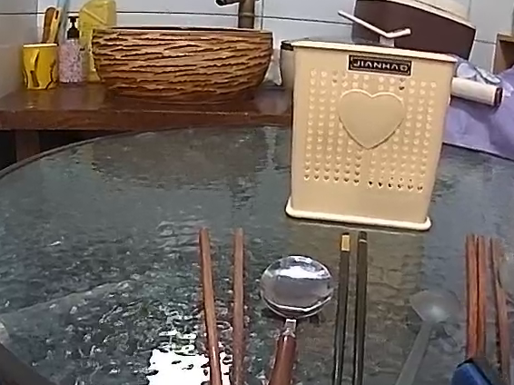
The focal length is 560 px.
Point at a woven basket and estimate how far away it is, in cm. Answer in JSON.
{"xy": [140, 62], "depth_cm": 102.6}
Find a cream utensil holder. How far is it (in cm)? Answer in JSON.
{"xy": [367, 107], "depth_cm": 46.0}
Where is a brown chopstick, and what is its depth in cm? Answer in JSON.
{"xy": [206, 254], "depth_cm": 41.4}
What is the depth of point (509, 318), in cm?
33.9
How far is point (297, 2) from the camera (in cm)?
140.5
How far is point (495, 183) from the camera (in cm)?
65.7
